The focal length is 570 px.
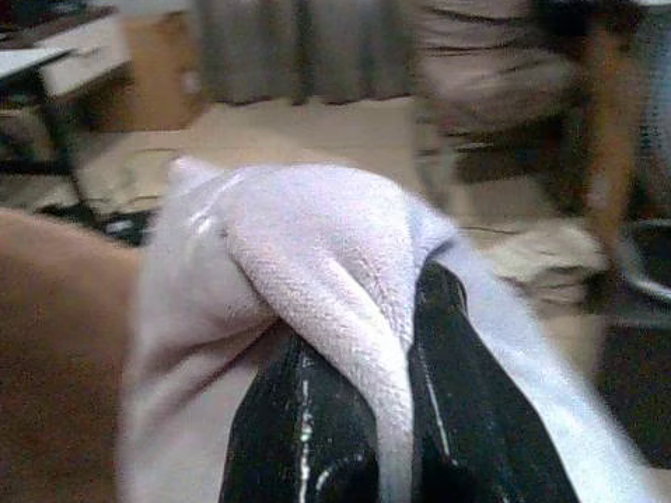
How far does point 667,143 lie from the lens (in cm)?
76.1

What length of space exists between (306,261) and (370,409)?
0.82 inches

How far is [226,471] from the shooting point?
2.56 inches

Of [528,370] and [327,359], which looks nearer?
[327,359]

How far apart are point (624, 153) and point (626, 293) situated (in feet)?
1.092

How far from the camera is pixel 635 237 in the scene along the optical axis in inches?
35.72

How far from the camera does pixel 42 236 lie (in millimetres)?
508

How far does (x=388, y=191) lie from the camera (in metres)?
0.086

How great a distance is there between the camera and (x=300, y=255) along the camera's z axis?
75mm

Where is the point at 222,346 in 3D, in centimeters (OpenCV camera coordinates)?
(-2.2, 1.8, 11.0)

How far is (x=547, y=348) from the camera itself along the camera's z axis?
121mm

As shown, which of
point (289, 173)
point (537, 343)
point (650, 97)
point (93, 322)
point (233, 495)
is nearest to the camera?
point (233, 495)

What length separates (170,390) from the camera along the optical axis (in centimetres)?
11.8

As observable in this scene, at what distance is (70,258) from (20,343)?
0.081 meters

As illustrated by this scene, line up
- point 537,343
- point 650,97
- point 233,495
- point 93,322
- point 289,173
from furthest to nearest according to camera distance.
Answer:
point 650,97, point 93,322, point 537,343, point 289,173, point 233,495

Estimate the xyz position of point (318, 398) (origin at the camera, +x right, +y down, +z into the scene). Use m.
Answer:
(-0.002, 0.016, 0.064)

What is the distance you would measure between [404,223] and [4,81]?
103.7 cm

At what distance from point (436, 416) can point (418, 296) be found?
0.018m

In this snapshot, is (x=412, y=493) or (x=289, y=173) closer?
(x=412, y=493)

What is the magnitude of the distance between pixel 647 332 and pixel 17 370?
779 mm

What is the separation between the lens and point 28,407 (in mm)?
483

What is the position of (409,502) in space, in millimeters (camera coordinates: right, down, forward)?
(8, 27, 63)
